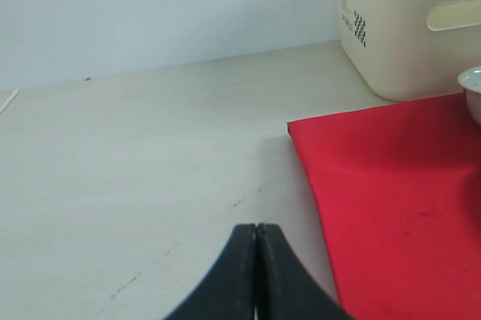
In the gripper's forward direction, the gap from the tips to the bin at (417,29) measures 0.331 m.
Laterally, the bin at (417,29) lies away from the gripper tips by 0.167 m right.
In my own camera frame, to point at the bin at (417,29) I have to go up.
